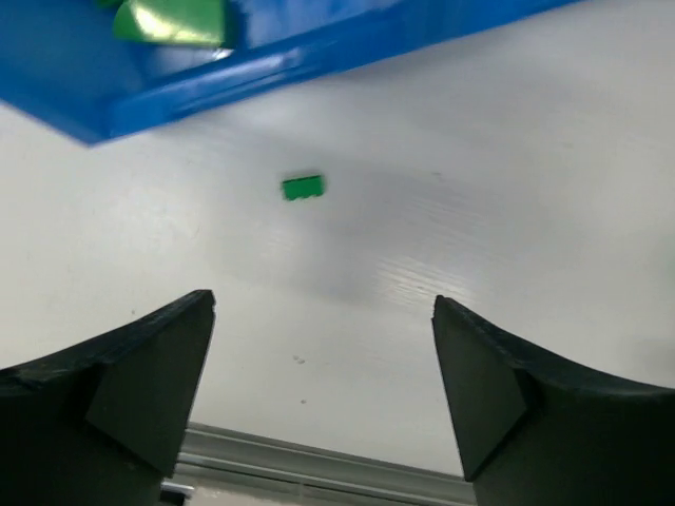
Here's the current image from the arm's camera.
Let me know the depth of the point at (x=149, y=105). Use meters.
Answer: ~0.173 m
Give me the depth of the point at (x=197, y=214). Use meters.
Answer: ~0.252 m
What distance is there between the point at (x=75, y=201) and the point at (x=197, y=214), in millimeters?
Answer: ~72 mm
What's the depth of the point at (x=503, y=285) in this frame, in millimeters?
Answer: ~280 mm
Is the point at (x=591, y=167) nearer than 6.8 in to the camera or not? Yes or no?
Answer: no
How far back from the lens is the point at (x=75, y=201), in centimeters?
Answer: ~24.6 cm
